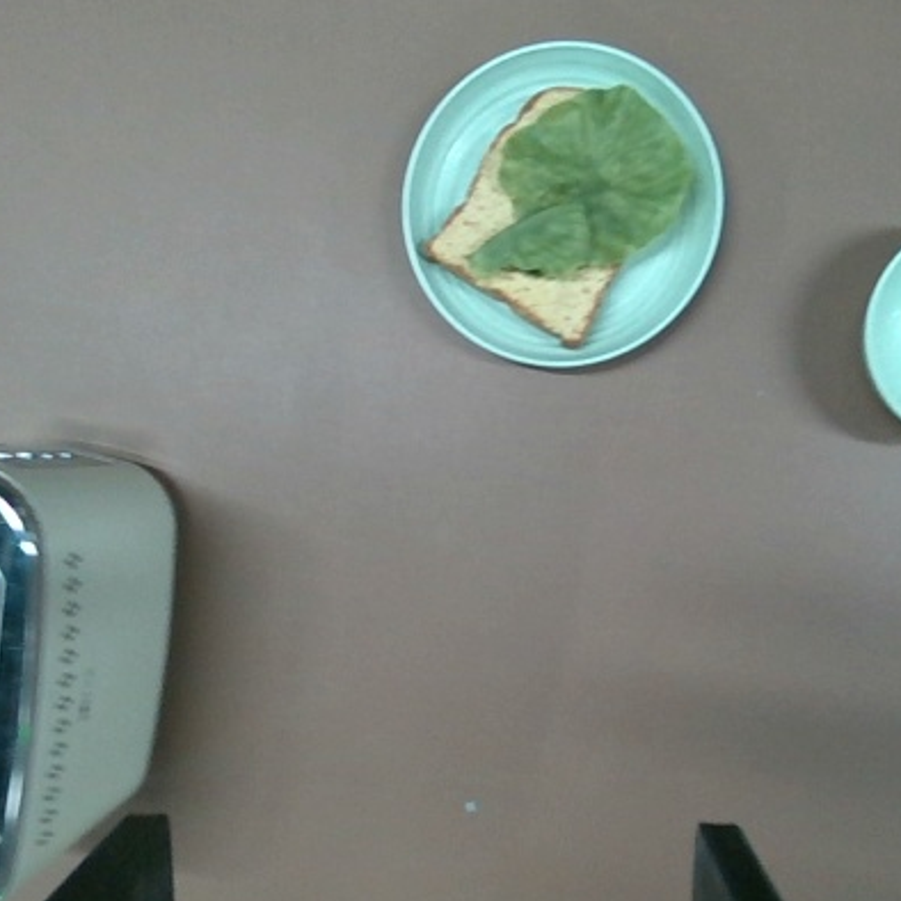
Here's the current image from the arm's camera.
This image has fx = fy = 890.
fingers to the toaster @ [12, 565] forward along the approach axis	28.0 cm
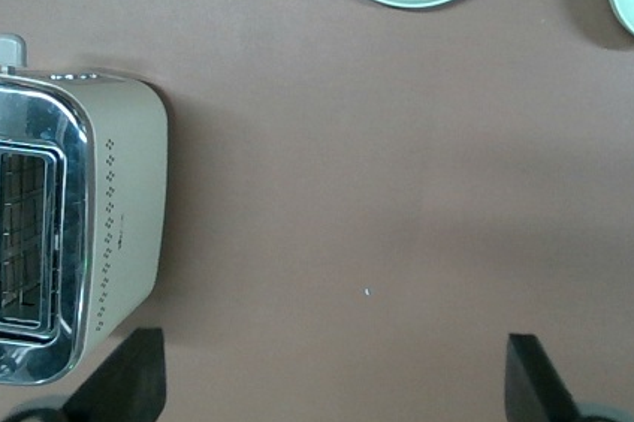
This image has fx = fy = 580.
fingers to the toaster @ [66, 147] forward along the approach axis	27.8 cm
